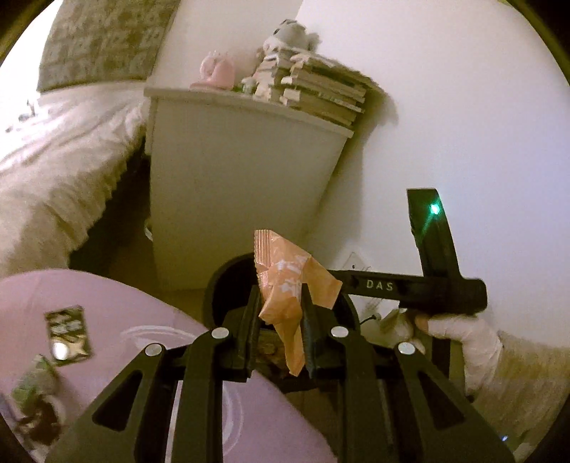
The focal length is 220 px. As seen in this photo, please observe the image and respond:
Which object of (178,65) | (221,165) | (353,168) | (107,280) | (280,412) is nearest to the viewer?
(280,412)

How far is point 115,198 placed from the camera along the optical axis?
2.591 feet

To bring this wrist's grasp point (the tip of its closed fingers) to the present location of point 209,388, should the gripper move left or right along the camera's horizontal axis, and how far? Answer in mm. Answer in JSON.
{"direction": "left", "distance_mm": 21}

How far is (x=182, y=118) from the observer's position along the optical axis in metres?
0.446

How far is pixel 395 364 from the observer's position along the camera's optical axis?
0.206ft

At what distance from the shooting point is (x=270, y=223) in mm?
794

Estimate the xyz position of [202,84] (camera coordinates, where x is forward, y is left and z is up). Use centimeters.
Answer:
(63.2, 28.9, 56.8)

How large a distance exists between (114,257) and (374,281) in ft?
3.588

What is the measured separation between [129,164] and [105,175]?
1.164 feet

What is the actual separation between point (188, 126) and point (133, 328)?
0.477 metres

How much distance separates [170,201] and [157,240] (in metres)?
0.164

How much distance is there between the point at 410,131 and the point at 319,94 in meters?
0.277

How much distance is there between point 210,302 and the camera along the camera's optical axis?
0.319 m

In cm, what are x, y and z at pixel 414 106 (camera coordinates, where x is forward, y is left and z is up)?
(44.5, -36.8, 36.5)

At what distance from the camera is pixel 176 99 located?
406 millimetres

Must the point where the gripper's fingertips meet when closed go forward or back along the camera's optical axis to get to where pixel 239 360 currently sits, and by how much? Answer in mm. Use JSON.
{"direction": "back", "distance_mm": 60}

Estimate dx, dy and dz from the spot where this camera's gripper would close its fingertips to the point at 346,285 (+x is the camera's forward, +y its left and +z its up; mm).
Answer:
(45, -54, -5)

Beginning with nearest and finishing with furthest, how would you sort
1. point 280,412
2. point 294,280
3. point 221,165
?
point 294,280
point 280,412
point 221,165

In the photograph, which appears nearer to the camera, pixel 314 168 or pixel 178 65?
pixel 314 168

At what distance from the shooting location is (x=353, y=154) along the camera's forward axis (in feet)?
2.236

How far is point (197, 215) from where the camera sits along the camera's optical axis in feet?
2.164

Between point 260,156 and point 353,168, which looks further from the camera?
point 353,168

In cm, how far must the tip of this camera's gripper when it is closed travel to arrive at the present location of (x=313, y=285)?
2.1

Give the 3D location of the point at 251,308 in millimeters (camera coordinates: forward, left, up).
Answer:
(100, 14, -33)

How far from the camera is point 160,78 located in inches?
43.95

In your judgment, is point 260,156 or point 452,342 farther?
point 260,156

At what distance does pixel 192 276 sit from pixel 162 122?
600mm
